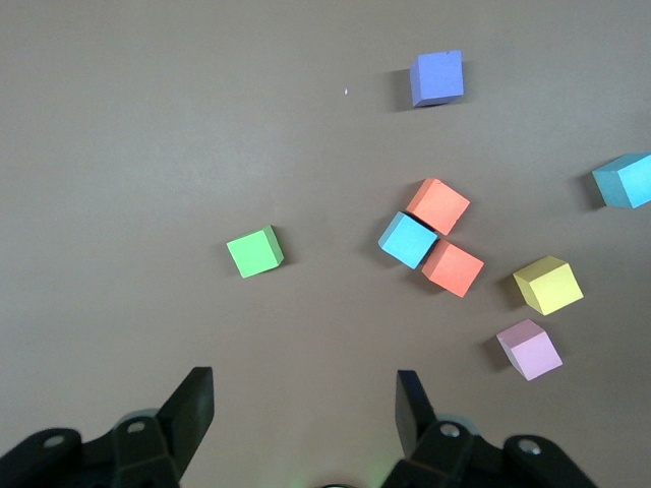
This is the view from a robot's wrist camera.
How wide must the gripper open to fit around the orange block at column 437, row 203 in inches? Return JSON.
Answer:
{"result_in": 2.8}
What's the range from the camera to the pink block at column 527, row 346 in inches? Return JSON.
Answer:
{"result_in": 23.8}
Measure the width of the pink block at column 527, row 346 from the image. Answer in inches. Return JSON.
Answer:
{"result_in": 2.7}
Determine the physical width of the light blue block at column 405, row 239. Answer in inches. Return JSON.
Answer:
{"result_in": 2.7}
